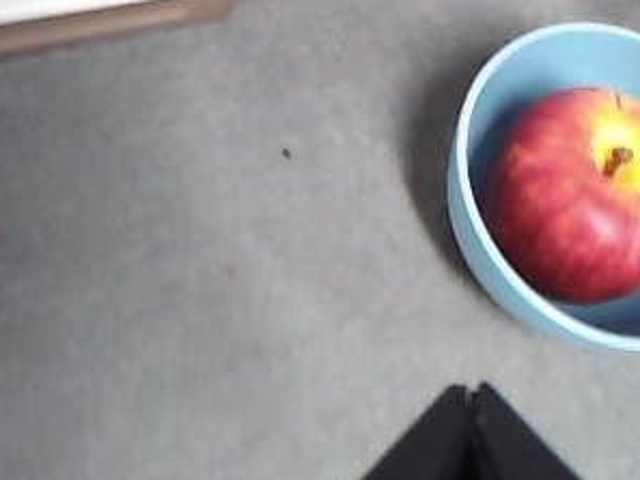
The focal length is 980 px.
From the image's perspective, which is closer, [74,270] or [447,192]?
[74,270]

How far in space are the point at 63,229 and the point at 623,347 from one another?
183mm

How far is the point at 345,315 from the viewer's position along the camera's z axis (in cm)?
34.0

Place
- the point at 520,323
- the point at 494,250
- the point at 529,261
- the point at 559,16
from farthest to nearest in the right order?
1. the point at 559,16
2. the point at 520,323
3. the point at 529,261
4. the point at 494,250

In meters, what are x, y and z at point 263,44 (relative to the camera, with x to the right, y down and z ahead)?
(-0.020, -0.073, 0.370)

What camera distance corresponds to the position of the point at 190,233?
339mm

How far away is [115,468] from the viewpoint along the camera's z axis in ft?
1.012

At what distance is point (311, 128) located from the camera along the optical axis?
362 millimetres

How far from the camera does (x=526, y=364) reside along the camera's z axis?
348mm

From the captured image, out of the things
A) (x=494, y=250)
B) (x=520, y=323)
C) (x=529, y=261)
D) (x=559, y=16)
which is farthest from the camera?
(x=559, y=16)

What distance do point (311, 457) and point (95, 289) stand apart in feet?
0.285

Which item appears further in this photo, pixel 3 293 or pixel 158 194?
pixel 158 194

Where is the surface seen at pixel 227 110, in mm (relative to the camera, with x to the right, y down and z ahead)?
(-33, -46, 357)

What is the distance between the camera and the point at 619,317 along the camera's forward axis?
1.117ft

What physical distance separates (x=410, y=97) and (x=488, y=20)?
0.176 ft

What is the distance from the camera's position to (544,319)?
31.1 cm

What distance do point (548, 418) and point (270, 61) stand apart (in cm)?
16.6

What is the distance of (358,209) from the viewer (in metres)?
0.355

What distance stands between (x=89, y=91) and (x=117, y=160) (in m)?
0.027

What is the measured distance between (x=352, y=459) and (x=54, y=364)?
0.317ft

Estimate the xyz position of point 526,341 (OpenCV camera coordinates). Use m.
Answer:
(0.075, 0.037, 0.351)

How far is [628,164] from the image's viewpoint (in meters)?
0.318

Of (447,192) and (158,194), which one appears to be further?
(447,192)
